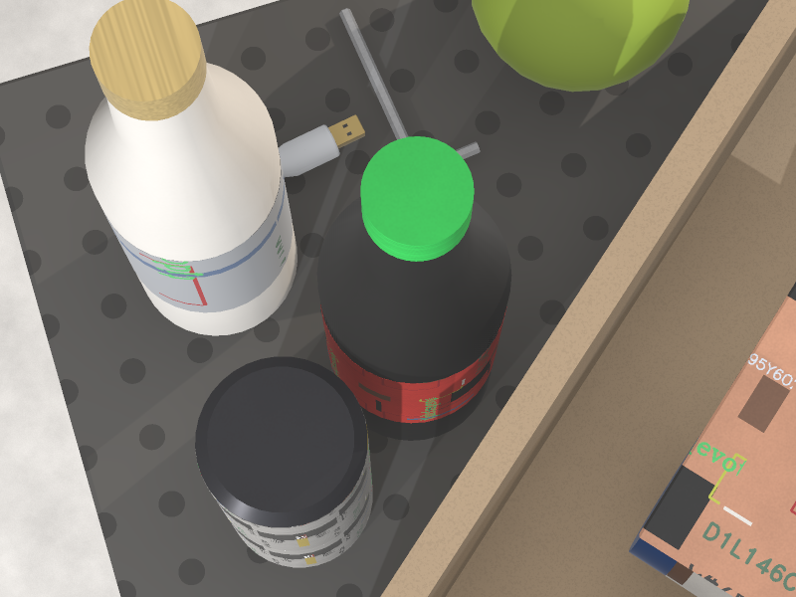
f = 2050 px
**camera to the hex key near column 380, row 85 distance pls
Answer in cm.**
78.5 centimetres, roughly.

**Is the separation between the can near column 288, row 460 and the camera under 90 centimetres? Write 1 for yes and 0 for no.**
1

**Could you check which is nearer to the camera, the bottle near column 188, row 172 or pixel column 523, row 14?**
The bottle near column 188, row 172 is in front.

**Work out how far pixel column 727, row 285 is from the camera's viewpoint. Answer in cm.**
I'd say 76.9 centimetres.

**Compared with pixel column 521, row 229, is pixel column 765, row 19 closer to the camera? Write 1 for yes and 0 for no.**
1

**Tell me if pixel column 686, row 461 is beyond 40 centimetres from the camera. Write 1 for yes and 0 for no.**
1

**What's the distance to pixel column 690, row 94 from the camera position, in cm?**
Roughly 78.9 centimetres.

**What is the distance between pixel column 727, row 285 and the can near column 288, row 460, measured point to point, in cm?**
The distance is about 22.2 centimetres.

